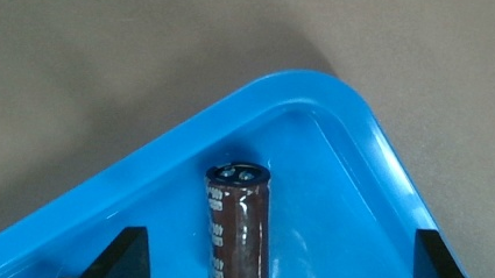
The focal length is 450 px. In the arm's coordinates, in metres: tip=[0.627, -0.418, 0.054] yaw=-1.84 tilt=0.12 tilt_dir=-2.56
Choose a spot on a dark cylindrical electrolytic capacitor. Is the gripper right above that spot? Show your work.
Dark cylindrical electrolytic capacitor: at (238, 187)
Where the gripper would land: (277, 189)
Gap right in the picture ≈ -0.016 m
Gap up in the picture ≈ 0.014 m
Picture right, in the arm's axes = (cos(yaw), sin(yaw)) = (cos(-1.84), sin(-1.84)) = (-0.266, -0.964)
Picture up, in the arm's axes = (-sin(yaw), cos(yaw)) = (0.964, -0.266)
Move = gap right × picture right + gap up × picture up = -0.016 × (-0.266, -0.964) + 0.014 × (0.964, -0.266) = (0.018, 0.012) m
New position = tip + move = (0.627, -0.418) + (0.018, 0.012) = (0.645, -0.406) m
Length of the move = √(0.018² + 0.012²) = 0.022 m
Lined up (within 0.02 m)? 0.022 ≥ 0.02, so no
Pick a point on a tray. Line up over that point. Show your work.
Tray: at (348, 211)
Where the gripper would land: (277, 189)
Gap right in the picture ≈ 0.036 m
Gap up in the picture ≈ -0.013 m
Picture right, in the arm's axes = (cos(yaw), sin(yaw)) = (cos(-1.84), sin(-1.84)) = (-0.266, -0.964)
Picture up, in the arm's axes = (-sin(yaw), cos(yaw)) = (0.964, -0.266)
Move = gap right × picture right + gap up × picture up = 0.036 × (-0.266, -0.964) + (-0.013) × (0.964, -0.266) = (-0.022, -0.031) m
New position = tip + move = (0.627, -0.418) + (-0.022, -0.031) = (0.605, -0.449) m
Length of the move = √((-0.022)² + (-0.031)²) = 0.038 m
Lined up to begin with (within 0.02 m)? 0.038 ≥ 0.02, so no
